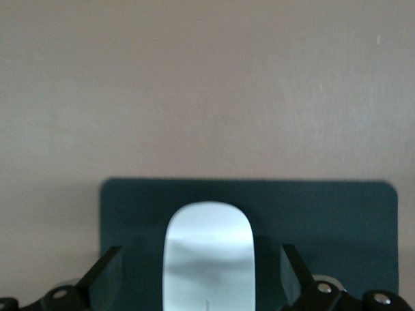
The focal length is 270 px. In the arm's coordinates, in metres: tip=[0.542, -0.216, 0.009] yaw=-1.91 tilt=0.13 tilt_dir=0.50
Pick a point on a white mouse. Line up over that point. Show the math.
White mouse: at (209, 257)
Going straight down, the gripper lands at: (204, 249)
Error right in the image ≈ 0.004 m
Error up in the image ≈ -0.005 m
Image right, in the arm's axes = (cos(yaw), sin(yaw)) = (cos(-1.91), sin(-1.91)) = (-0.333, -0.943)
Image up, in the arm's axes = (-sin(yaw), cos(yaw)) = (0.943, -0.333)
Move = error right · image right + error up · image up = 0.004 · (-0.333, -0.943) + (-0.005) · (0.943, -0.333) = (-0.006, -0.002) m
Target = tip + move = (0.542, -0.216) + (-0.006, -0.002) = (0.536, -0.218) m
Length of the move = √((-0.006)² + (-0.002)²) = 0.006 m
Lined up already (within 0.02 m)? 0.006 < 0.02, so yes
